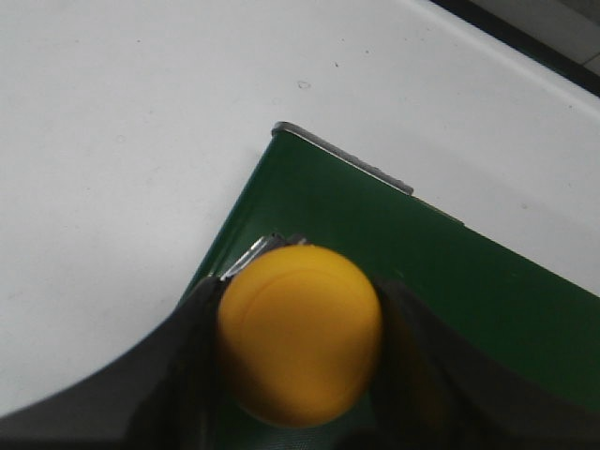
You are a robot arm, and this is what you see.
(1) Depth-wise, which is further back, the point at [465, 67] or the point at [417, 334]?
Solution: the point at [465, 67]
(2) What's the camera depth reading for the point at [324, 406]?
Solution: about 101 mm
(3) Please tell me the depth of the point at [33, 130] as seen from the camera.
Solution: about 287 mm
(4) depth of the point at [333, 380]
Solution: about 101 mm
